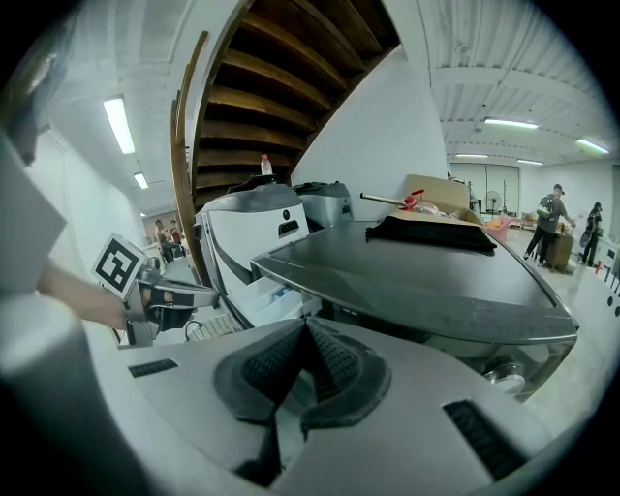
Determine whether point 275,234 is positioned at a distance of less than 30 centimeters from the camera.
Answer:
no
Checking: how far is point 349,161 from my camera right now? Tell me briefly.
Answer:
138.3 centimeters, roughly.
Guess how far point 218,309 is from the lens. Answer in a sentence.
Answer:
I'd estimate 136.9 centimeters.
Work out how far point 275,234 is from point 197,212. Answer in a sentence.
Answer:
That's roughly 133.9 centimeters.
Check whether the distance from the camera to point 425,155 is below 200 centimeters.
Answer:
yes
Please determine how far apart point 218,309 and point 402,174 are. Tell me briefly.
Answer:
230.5 centimeters or so.
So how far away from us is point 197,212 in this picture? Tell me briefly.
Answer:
137.7 centimeters from the camera.
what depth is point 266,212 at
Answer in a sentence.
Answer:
Point 266,212 sits about 63.6 centimeters away.
